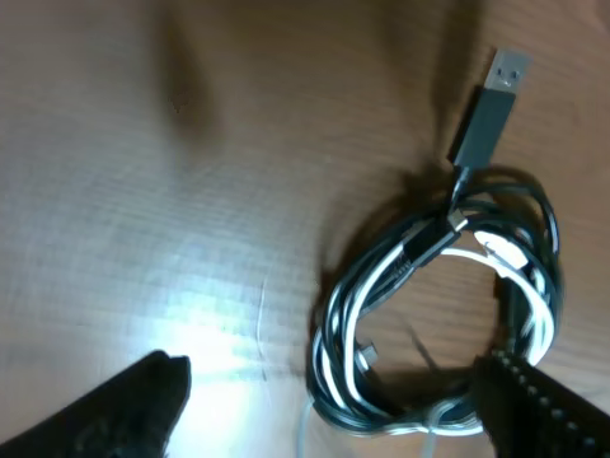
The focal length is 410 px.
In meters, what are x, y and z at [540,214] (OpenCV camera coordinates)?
(0.115, -0.007, 0.193)

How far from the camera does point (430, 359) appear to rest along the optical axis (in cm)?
21.2

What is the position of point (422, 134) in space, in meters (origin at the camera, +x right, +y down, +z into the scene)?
(0.049, -0.039, 0.169)

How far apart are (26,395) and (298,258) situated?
0.409ft

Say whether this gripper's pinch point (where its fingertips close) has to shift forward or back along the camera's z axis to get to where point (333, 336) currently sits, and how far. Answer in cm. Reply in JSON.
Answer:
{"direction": "forward", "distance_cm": 8.4}

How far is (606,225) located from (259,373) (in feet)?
0.63

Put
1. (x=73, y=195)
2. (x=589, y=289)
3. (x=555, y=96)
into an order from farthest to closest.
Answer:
(x=589, y=289), (x=555, y=96), (x=73, y=195)

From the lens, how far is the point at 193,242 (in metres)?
0.17

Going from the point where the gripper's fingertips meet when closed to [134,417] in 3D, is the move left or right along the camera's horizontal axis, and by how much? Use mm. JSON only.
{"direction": "left", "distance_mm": 37}

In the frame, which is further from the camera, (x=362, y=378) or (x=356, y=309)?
(x=362, y=378)

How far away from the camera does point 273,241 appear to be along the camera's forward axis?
0.17 m

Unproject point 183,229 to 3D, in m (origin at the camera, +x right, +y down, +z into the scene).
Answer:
(-0.047, 0.000, 0.165)

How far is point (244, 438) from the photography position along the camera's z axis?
0.677 feet

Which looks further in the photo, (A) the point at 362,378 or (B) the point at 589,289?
(B) the point at 589,289

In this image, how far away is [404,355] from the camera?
0.21m

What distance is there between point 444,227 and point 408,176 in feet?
0.09

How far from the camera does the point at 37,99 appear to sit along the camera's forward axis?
14.1cm

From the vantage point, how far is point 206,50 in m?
0.14

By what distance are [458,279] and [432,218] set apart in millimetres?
49

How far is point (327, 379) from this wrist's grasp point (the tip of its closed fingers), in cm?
9.9

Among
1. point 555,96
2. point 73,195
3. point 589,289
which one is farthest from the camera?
point 589,289

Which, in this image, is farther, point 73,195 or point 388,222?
point 388,222

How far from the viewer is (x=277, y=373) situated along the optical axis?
0.644 feet

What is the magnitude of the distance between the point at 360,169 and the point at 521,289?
10.2 cm

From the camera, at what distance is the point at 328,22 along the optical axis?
148 mm

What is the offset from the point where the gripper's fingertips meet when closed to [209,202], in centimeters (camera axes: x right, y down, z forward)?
(-4.3, -4.4, 6.8)

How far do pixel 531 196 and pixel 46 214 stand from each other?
20.1 cm
